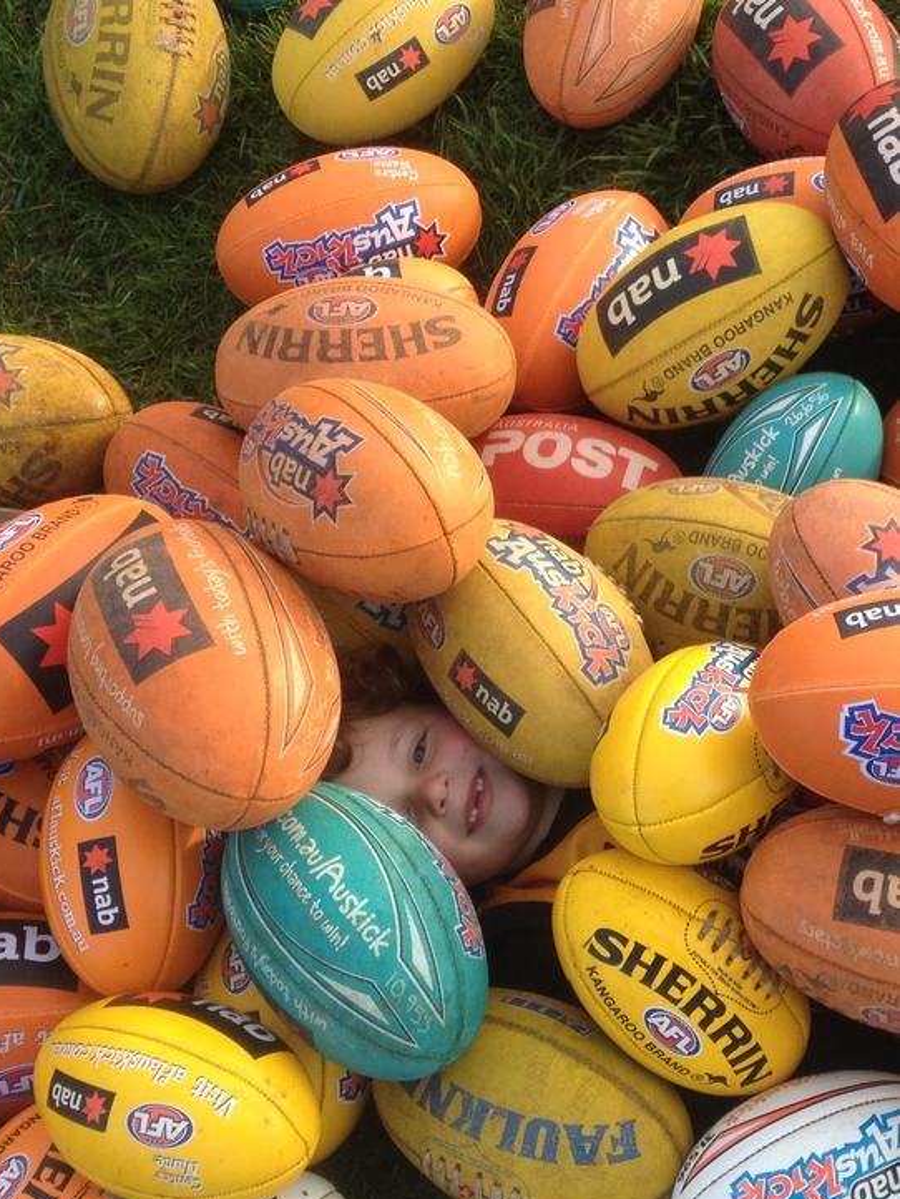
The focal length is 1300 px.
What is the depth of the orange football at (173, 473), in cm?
290.6
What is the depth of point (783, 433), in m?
2.660
